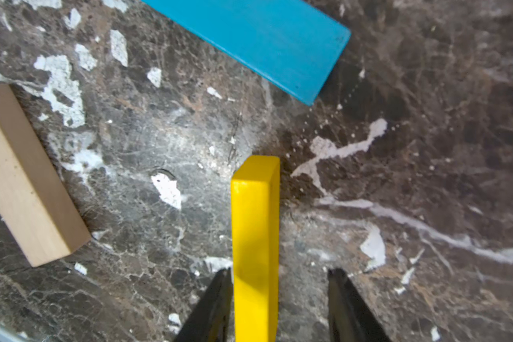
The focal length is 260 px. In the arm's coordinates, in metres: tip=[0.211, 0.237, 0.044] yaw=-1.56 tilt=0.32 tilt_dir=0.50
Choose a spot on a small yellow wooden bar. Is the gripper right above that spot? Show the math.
Small yellow wooden bar: pixel (255, 225)
Spot straight below the gripper: (290, 232)
Error right in the picture ~ -0.010 m
Error up in the picture ~ 0.019 m
Picture right, in the arm's axes = (cos(yaw), sin(yaw)) = (cos(-1.56), sin(-1.56)) = (0.011, -1.000)
Picture up, in the arm's axes = (-sin(yaw), cos(yaw)) = (1.000, 0.011)
Move = error right * picture right + error up * picture up = -0.010 * (0.011, -1.000) + 0.019 * (1.000, 0.011) = (0.019, 0.010) m
New position = tip + move = (0.211, 0.237) + (0.019, 0.010) = (0.230, 0.247) m
Distance to move = sqrt(0.019**2 + 0.010**2) = 0.021 m
Lined up (within 0.02 m)? 0.021 >= 0.02, so no
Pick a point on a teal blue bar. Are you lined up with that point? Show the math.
Teal blue bar: pixel (231, 12)
Spot straight below the gripper: (290, 232)
Error right in the picture ~ -0.021 m
Error up in the picture ~ 0.093 m
Picture right, in the arm's axes = (cos(yaw), sin(yaw)) = (cos(-1.56), sin(-1.56)) = (0.011, -1.000)
Picture up, in the arm's axes = (-sin(yaw), cos(yaw)) = (1.000, 0.011)
Move = error right * picture right + error up * picture up = -0.021 * (0.011, -1.000) + 0.093 * (1.000, 0.011) = (0.093, 0.022) m
New position = tip + move = (0.211, 0.237) + (0.093, 0.022) = (0.304, 0.259) m
Distance to move = sqrt(0.093**2 + 0.022**2) = 0.096 m
Lined up (within 0.02 m)? 0.096 >= 0.02, so no
